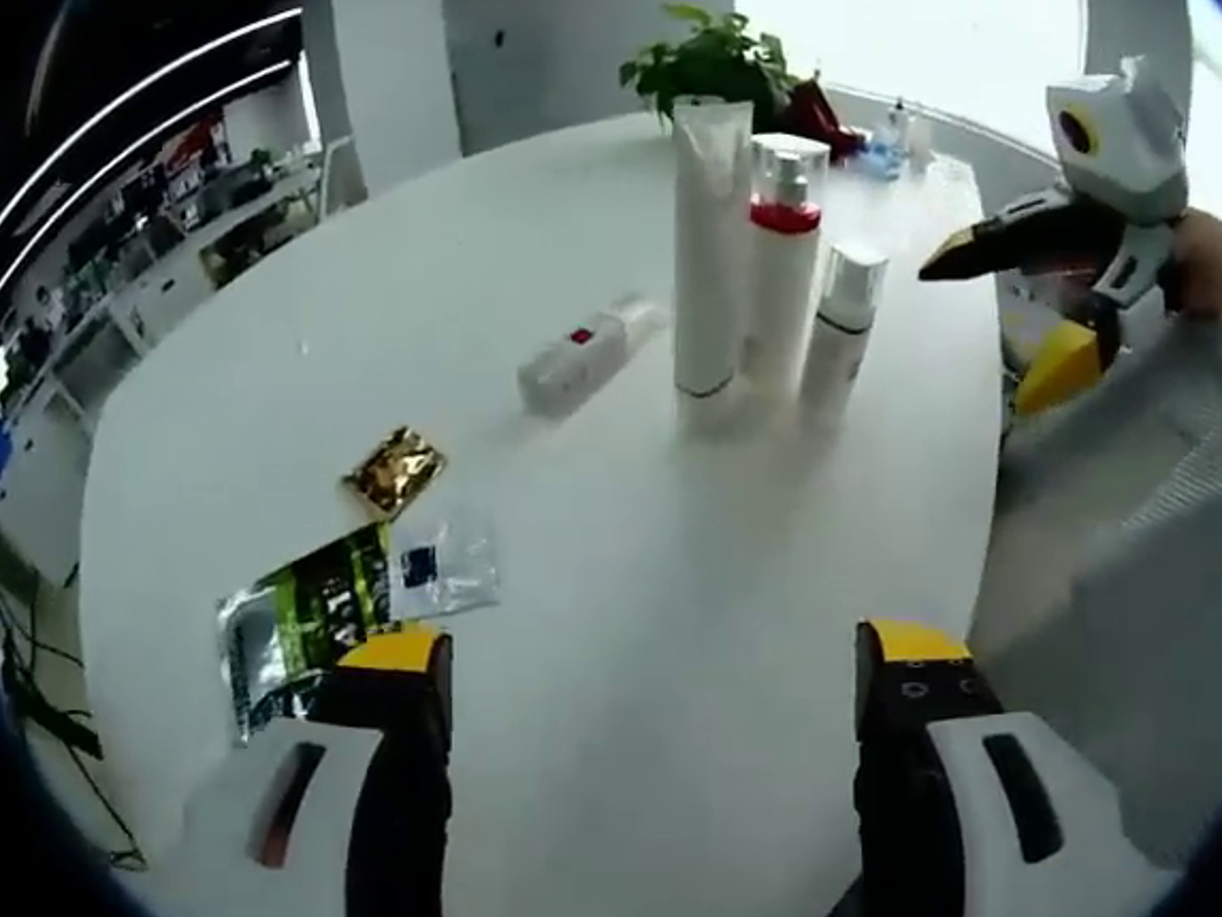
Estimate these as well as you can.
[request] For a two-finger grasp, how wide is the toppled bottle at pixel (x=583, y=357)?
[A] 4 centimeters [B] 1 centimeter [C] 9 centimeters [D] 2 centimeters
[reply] [A] 4 centimeters
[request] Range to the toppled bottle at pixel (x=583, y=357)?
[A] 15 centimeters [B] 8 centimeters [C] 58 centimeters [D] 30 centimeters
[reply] [D] 30 centimeters
